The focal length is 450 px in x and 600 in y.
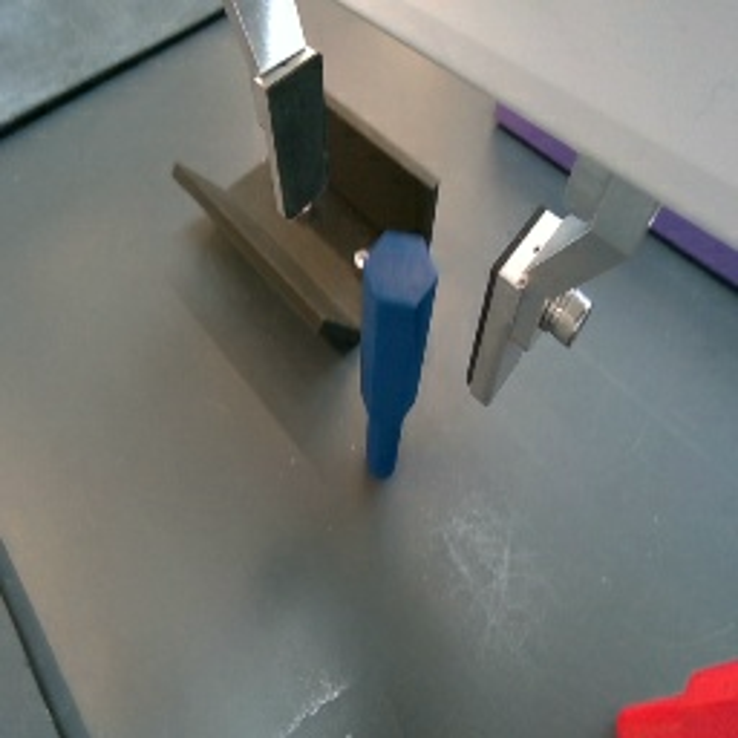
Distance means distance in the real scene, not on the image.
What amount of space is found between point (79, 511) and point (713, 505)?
0.961 ft

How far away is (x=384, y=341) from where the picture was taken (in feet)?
0.46

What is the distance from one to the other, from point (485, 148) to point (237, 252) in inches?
7.12

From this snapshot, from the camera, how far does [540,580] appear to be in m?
0.19

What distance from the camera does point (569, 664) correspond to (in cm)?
18.0

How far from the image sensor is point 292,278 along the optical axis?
0.732 feet

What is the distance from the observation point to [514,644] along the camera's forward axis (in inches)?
7.19

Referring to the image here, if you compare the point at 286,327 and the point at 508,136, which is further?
the point at 508,136

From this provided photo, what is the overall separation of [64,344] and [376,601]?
0.632 feet

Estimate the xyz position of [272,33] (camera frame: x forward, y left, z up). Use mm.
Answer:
(135, 27, 76)

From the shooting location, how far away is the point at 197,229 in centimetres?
27.8

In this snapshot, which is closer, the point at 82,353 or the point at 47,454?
the point at 47,454

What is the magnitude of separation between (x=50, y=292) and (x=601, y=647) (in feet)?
1.01

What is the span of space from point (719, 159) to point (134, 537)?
21.7 cm

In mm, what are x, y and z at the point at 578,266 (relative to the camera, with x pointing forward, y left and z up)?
(98, -48, 17)

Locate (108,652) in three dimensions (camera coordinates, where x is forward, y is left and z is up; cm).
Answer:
(17.8, 10.1, -8.5)

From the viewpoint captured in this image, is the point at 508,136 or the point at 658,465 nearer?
the point at 658,465

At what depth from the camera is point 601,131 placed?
67 millimetres

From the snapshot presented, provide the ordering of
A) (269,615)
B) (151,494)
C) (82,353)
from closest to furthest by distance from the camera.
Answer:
(269,615), (151,494), (82,353)

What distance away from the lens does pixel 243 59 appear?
0.36 m

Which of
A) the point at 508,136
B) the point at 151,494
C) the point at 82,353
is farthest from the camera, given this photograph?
the point at 508,136

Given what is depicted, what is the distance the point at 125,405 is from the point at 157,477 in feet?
0.12

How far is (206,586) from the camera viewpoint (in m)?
0.19
